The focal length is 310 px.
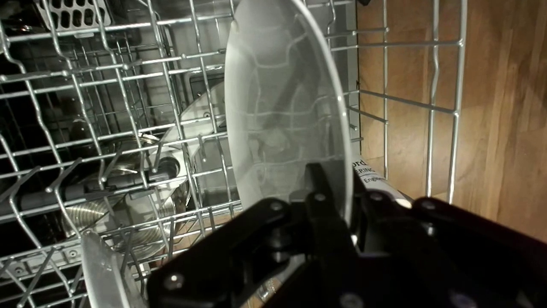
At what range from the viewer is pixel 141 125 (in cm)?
73.3

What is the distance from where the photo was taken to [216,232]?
10.5 cm

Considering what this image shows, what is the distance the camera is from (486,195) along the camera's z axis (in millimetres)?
1338

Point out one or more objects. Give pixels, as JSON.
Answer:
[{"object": "white plate", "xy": [282, 111]}, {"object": "mug", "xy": [381, 185]}]

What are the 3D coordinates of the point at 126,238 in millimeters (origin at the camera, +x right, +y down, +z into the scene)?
(-173, 98, 365)

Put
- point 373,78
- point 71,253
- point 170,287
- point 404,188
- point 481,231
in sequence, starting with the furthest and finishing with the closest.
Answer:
point 404,188 > point 373,78 > point 71,253 > point 481,231 > point 170,287

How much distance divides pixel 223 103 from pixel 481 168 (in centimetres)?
128.0

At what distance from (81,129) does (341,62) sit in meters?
0.616

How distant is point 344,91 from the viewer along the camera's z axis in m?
0.787

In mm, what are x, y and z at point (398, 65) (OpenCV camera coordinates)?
(409, -297, 1042)

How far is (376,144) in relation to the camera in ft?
3.663

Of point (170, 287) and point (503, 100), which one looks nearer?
point (170, 287)

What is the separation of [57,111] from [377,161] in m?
0.966

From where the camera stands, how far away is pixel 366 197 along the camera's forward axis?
0.428 ft

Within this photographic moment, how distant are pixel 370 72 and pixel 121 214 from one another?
2.880ft

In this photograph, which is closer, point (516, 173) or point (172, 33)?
point (172, 33)

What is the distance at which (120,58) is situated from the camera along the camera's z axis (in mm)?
684

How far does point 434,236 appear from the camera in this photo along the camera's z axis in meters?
0.114
